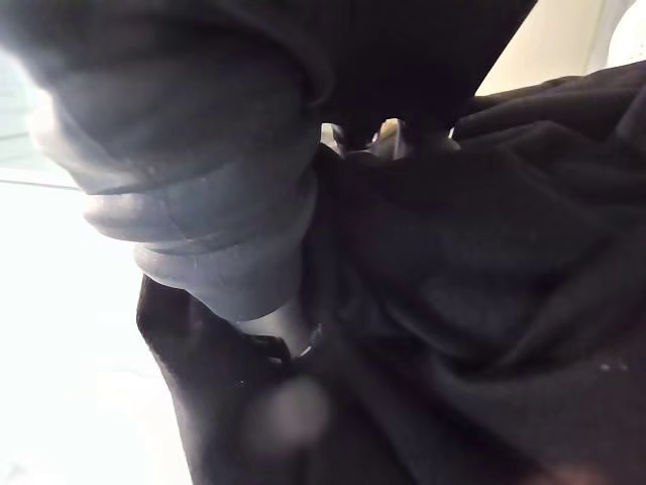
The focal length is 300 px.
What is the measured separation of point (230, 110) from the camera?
0.06 meters

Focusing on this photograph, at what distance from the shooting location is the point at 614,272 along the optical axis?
0.240 ft

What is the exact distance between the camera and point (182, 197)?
0.07m

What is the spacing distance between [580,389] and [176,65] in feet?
0.39

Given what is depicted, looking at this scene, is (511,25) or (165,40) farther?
(511,25)

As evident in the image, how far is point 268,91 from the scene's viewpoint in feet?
0.22

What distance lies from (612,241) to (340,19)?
0.280 feet

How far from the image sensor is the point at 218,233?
7.7 cm

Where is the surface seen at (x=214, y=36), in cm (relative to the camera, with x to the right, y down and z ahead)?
(-2.1, -4.4, 6.2)

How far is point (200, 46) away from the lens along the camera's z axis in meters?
0.06

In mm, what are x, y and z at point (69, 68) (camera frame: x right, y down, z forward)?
(-55, -41, 67)

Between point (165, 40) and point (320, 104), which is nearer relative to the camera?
point (165, 40)

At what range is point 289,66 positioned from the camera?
0.07 m

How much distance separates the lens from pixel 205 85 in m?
0.06

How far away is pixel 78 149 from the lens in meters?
0.08

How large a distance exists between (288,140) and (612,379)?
94 millimetres

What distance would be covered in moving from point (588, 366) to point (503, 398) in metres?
0.02

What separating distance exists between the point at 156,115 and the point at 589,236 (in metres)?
0.11

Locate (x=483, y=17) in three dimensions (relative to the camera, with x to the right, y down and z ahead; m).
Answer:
(0.046, -0.064, 0.082)
